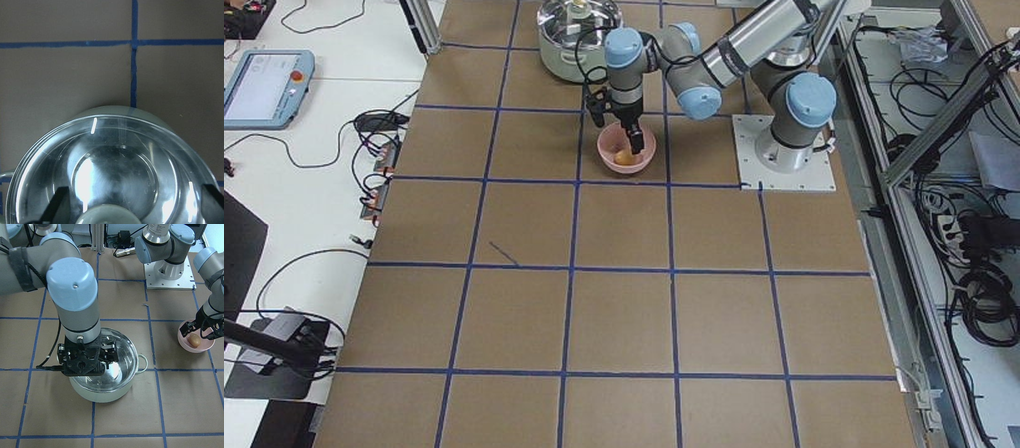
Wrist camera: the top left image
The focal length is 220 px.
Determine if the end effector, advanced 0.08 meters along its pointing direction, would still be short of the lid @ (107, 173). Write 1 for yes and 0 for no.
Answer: 1
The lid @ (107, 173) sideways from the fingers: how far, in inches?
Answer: left 1.1 inches
